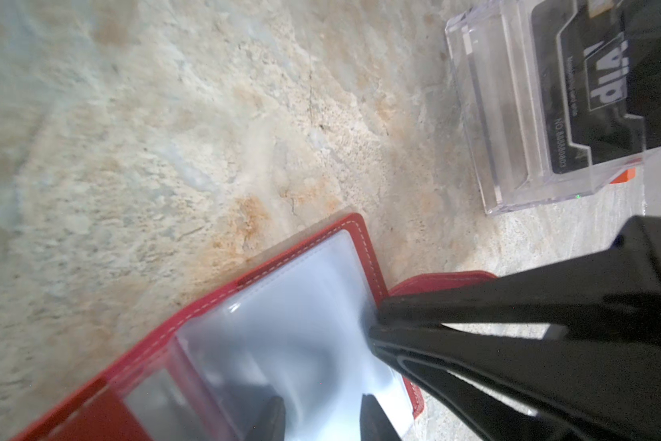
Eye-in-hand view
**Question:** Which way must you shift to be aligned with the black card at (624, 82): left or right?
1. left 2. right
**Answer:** 2

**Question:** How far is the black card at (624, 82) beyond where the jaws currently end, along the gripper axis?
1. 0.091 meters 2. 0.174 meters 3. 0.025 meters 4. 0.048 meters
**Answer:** 1

